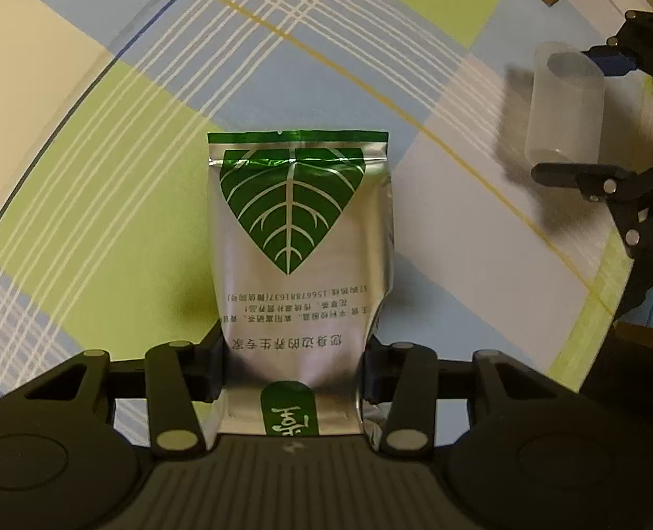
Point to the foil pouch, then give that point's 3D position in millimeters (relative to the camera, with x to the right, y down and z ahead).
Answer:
(301,260), at (-9, -2, 134)

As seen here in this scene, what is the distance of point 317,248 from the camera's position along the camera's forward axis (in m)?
0.136

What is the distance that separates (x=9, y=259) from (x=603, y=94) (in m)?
0.368

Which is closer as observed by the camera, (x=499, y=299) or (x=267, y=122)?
(x=267, y=122)

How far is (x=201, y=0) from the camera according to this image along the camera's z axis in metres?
0.194

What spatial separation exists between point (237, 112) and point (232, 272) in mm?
111

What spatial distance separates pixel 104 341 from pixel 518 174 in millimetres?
272

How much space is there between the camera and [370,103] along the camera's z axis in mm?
214

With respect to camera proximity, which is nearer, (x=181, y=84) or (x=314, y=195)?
(x=314, y=195)

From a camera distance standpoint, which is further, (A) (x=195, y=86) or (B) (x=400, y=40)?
(B) (x=400, y=40)

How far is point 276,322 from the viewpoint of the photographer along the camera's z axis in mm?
130

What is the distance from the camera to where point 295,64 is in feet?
0.676

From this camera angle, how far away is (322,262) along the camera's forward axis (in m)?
0.135

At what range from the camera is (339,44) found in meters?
0.210

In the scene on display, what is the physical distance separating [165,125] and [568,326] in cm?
29.5

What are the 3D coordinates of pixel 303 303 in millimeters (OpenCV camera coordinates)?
(-8, 13, 131)

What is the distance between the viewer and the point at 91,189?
0.616 ft

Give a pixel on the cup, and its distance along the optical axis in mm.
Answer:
(564, 107), 172 mm

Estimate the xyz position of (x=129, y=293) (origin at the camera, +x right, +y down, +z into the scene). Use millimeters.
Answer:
(-106, 17, 194)
